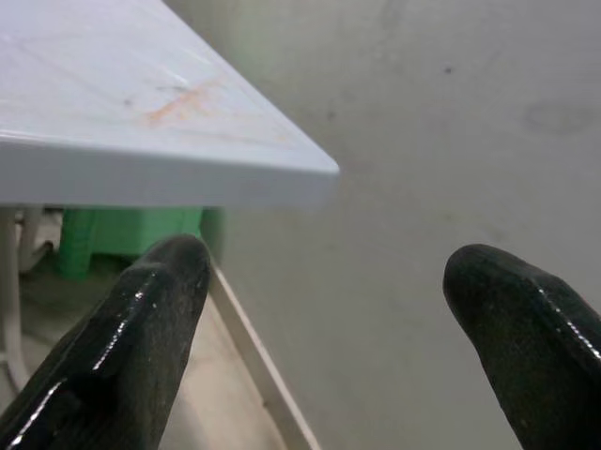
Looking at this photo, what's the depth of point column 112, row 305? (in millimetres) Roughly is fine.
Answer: 65 millimeters
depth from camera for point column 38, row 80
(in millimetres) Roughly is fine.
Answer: 269 millimeters
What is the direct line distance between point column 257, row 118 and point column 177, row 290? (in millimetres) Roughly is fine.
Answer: 356 millimeters
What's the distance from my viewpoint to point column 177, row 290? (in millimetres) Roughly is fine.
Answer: 77 millimeters
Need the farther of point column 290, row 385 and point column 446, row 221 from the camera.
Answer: Point column 290, row 385
